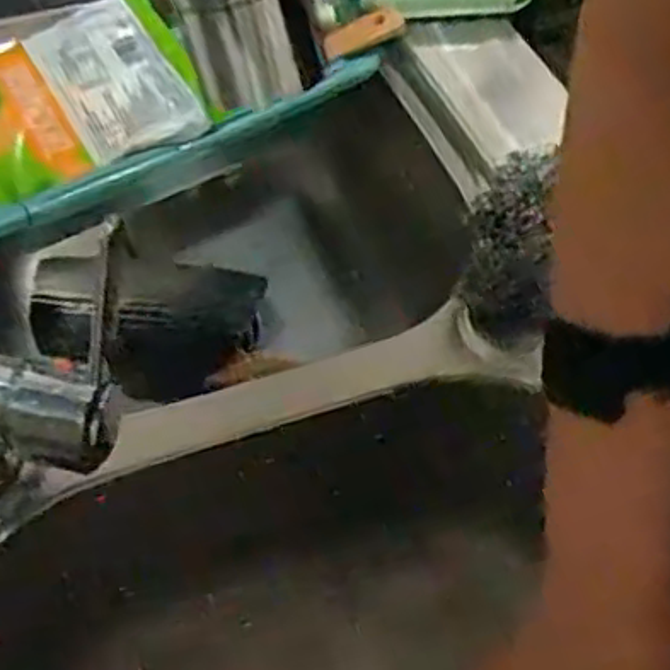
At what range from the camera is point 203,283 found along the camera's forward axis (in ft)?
2.10

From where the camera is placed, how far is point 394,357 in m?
0.48

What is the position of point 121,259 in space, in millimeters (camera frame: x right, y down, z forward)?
(-138, -48, 607)

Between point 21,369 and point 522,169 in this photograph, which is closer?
point 21,369

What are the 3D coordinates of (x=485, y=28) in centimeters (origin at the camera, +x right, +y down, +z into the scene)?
(10.4, -21.2, 65.4)

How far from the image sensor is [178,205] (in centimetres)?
59.9

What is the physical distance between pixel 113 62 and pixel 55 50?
0.116 ft

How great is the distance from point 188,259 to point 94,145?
0.359ft

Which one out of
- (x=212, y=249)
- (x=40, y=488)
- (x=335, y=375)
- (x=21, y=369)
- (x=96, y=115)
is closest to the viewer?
(x=21, y=369)

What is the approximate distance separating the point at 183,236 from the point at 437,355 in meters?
0.22

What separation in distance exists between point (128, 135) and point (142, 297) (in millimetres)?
122

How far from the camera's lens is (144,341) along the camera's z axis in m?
0.65

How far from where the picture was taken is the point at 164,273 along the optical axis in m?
0.63

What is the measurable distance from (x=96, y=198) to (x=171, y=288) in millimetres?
94

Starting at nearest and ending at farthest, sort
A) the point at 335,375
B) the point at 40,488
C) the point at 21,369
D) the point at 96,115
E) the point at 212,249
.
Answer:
1. the point at 21,369
2. the point at 40,488
3. the point at 335,375
4. the point at 96,115
5. the point at 212,249

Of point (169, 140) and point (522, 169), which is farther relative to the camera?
point (169, 140)

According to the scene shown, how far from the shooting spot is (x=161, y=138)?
22.04 inches

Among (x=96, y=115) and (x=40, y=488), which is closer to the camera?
(x=40, y=488)

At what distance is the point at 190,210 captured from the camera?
23.76 inches

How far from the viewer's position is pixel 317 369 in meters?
0.47

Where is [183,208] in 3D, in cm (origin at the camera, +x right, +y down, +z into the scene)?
(-9.7, -8.1, 60.1)

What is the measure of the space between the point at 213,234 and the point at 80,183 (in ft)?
0.34

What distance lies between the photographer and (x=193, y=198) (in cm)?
59.8
